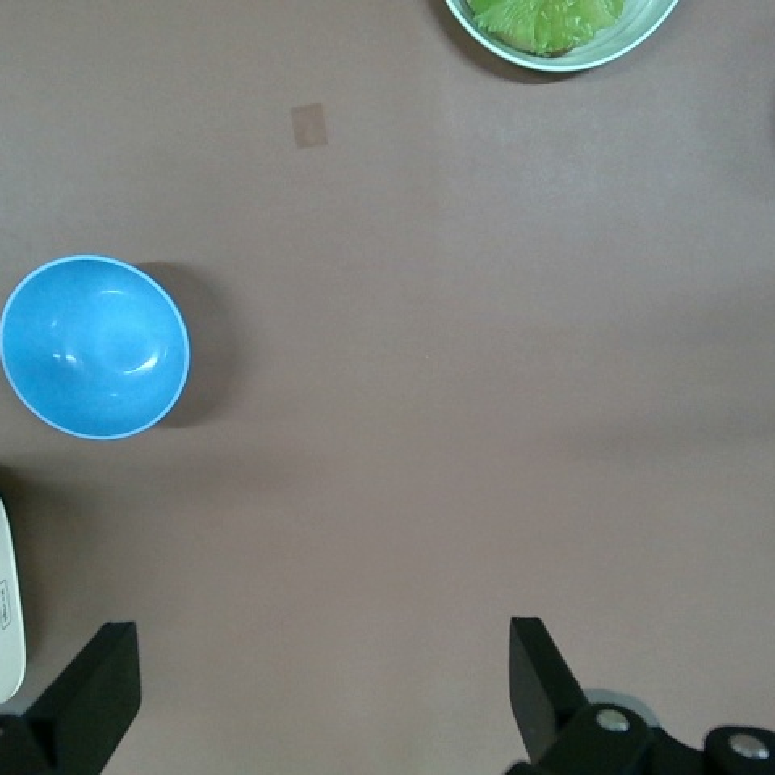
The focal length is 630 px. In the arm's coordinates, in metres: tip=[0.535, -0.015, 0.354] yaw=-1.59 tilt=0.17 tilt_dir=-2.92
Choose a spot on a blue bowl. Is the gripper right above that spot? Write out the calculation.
Blue bowl: at (94, 339)
Going straight down, the gripper lands at: (336, 362)
Offset right in the image ≈ -0.189 m
Offset up in the image ≈ 0.025 m
Image right, in the arm's axes = (cos(yaw), sin(yaw)) = (cos(-1.59), sin(-1.59)) = (-0.019, -1.000)
Image up, in the arm's axes = (-sin(yaw), cos(yaw)) = (1.000, -0.019)
Move = offset right * image right + offset up * image up = -0.189 * (-0.019, -1.000) + 0.025 * (1.000, -0.019) = (0.029, 0.189) m
Goal = tip + move = (0.535, -0.015) + (0.029, 0.189) = (0.564, 0.174) m
Length of the move = sqrt(0.029^2 + 0.189^2) = 0.191 m
Lined up (within 0.02 m)? 0.191 >= 0.02, so no
